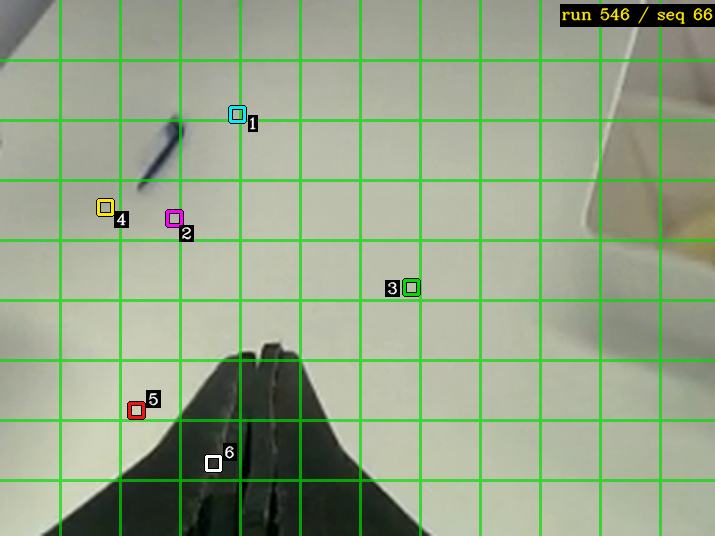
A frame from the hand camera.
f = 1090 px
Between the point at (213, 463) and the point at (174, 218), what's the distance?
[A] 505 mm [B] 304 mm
A
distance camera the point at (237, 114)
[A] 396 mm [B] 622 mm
B
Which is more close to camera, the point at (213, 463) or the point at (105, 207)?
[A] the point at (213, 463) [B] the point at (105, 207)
A
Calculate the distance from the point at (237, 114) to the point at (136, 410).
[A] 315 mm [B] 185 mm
B
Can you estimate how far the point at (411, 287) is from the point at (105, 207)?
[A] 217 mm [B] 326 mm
A
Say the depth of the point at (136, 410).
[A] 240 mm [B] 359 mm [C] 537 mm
C
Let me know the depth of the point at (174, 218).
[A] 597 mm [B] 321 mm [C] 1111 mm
A
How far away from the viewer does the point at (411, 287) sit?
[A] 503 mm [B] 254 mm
A
